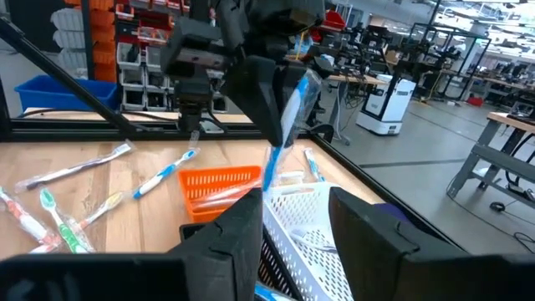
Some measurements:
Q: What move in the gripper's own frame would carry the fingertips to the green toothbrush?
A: The move is 0.259m left, 0.166m down and 0.179m forward.
